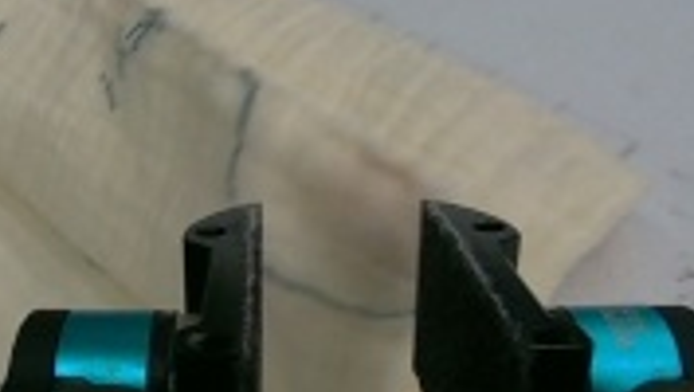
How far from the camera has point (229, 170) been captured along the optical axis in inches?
6.18

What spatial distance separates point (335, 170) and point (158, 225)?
0.136ft

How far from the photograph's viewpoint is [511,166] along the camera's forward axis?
0.634 ft

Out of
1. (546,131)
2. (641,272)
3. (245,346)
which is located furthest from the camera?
(546,131)

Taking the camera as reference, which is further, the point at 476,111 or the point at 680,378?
the point at 476,111

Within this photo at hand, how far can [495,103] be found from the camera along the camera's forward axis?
0.685 ft

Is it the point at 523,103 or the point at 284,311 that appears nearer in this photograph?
the point at 284,311

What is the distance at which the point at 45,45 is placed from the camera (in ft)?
0.658

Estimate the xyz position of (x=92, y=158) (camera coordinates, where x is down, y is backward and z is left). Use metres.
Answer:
(-0.008, -0.185, 0.057)

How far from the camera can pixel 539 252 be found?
7.01 inches

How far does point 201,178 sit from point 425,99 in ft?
0.232

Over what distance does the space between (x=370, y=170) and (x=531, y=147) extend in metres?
0.063

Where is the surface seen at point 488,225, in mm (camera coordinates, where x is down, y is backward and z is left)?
(3, -97, -15)

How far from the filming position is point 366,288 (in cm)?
14.5

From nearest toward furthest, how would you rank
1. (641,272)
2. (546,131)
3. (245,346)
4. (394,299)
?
(245,346) → (394,299) → (641,272) → (546,131)

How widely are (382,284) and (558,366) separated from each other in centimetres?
7.3

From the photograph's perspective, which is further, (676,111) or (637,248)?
(676,111)

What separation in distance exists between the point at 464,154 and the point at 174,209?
0.224 feet

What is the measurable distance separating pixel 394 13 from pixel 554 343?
0.180 metres

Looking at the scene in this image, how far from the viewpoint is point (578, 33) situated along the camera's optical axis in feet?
0.762

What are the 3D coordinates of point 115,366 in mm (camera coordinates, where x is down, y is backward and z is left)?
(15, -72, 20)

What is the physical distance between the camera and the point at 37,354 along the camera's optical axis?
73 millimetres

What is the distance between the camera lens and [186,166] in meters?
0.164
